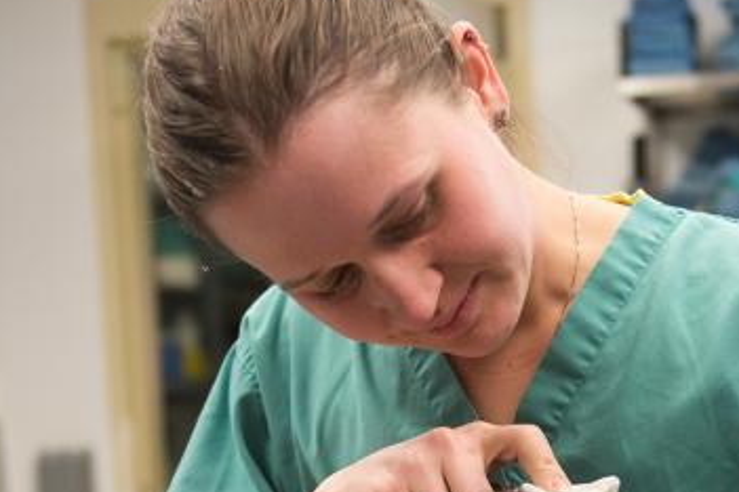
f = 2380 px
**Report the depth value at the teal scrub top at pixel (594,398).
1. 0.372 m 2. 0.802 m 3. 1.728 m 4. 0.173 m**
3. 1.728 m

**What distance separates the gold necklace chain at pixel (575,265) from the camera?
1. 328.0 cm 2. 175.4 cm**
2. 175.4 cm

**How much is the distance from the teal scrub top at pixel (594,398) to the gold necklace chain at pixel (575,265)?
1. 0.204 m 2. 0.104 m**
2. 0.104 m

